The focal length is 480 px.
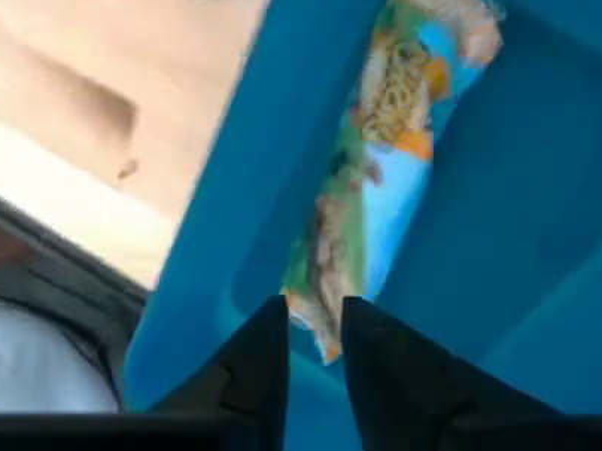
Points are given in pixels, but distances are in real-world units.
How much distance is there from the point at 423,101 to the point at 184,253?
0.295 feet

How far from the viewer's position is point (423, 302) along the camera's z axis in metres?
0.198

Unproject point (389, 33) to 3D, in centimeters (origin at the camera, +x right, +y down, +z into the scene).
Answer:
(2.7, -5.9, 15.0)

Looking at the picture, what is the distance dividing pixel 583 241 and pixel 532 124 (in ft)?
0.147

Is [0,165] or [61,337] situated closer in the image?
[0,165]

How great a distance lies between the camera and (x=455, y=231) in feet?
0.598

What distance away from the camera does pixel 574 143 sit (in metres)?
0.159

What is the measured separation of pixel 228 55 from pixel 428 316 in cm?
13.0

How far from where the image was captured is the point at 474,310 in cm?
19.2

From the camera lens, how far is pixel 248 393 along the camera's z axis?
0.062 metres

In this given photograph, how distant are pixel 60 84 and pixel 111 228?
0.237 feet

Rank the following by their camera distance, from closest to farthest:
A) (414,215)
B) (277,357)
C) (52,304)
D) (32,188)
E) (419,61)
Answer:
(277,357)
(419,61)
(414,215)
(32,188)
(52,304)

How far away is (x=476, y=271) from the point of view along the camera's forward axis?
0.610 ft

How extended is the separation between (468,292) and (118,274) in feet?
0.564

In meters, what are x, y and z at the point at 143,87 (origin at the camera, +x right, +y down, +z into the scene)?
(-0.067, -0.059, 0.201)

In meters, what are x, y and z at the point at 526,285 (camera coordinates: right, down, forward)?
(0.082, 0.022, 0.182)

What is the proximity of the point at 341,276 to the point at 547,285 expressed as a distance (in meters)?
0.074

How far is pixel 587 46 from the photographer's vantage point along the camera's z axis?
148mm

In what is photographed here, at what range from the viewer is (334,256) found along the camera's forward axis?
0.179 m

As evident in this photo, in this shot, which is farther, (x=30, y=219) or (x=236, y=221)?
(x=30, y=219)

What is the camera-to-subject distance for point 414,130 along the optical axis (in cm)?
15.3

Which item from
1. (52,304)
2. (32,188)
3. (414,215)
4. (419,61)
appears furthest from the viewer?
(52,304)

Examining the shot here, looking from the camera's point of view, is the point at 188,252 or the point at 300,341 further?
the point at 300,341
